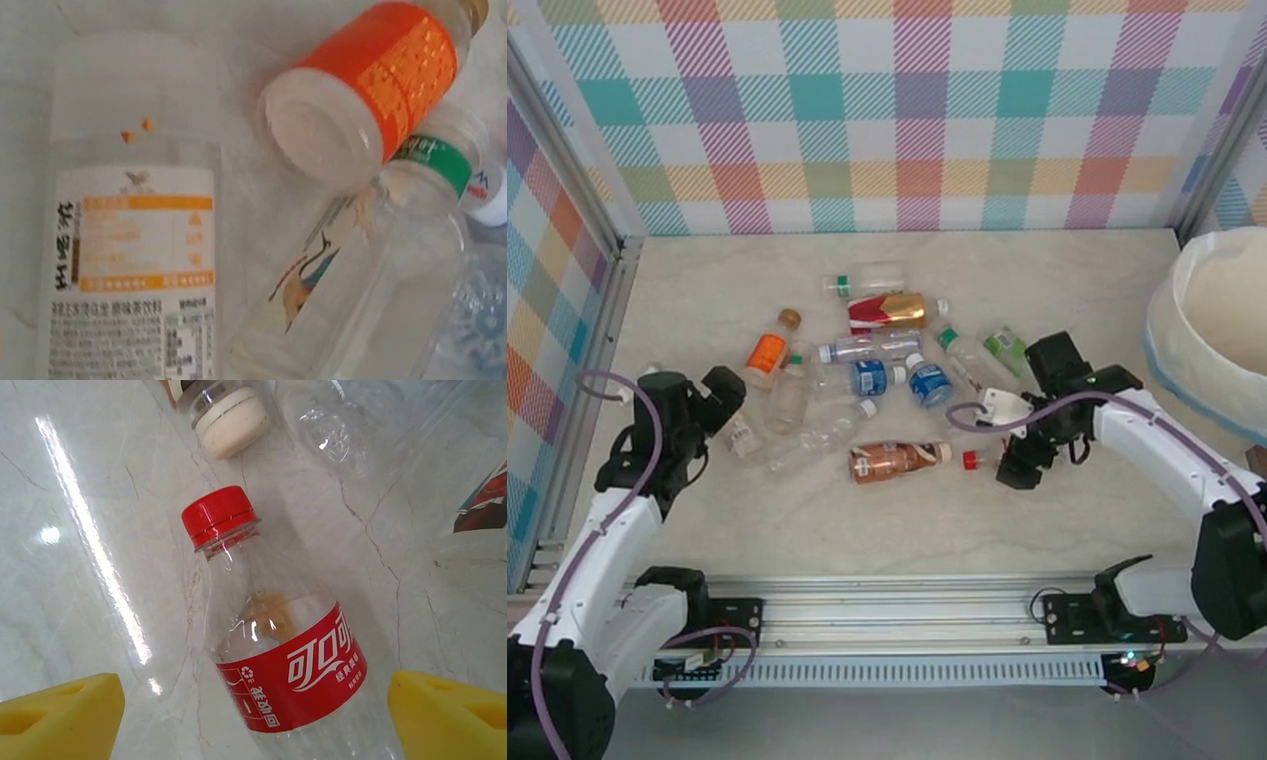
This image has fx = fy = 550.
Q: do i go right to grab the white-label bottle near <130, 292>?
A: no
Q: How far does the orange bottle near <376, 88> sit to either side of the jaws?
A: right 0.043 m
